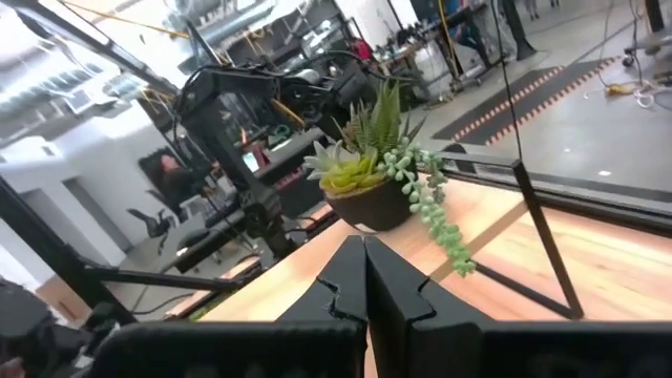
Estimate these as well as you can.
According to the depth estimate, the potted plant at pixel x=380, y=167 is 1.1 feet from the camera.
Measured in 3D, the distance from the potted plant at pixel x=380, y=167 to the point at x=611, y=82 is 10.8 feet.
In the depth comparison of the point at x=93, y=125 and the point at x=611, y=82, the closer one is the point at x=611, y=82.
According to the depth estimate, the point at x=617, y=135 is 6.8 feet from the camera.
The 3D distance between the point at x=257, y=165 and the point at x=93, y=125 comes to 14.0 feet.
